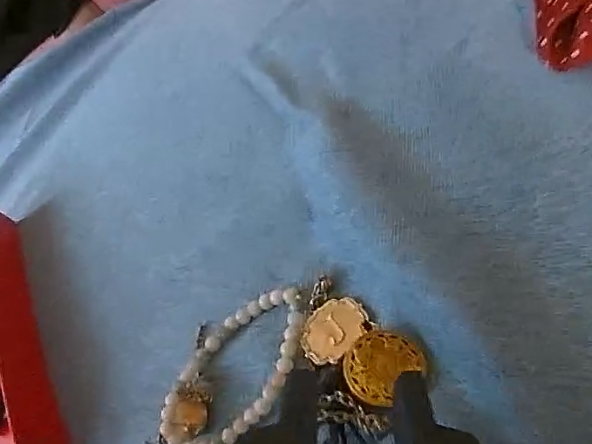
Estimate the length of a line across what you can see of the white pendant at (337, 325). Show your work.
Real span: about 2.6 cm
Opposite edges: (306, 357), (359, 304)
Span in the image = sqrt((359 - 306)^2 + (357 - 304)^2) = 75 px
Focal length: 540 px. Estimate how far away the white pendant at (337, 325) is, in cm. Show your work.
Depth = focal length * real span / span in the image = 540 * 2.6 / 75 = 18.7 cm
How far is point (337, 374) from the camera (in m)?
0.167
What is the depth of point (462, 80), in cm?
20.1
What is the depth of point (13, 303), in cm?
27.7
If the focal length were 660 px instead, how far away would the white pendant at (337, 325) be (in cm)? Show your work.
Depth = focal length * real span / span in the image = 660 * 2.6 / 75 = 22.9 cm
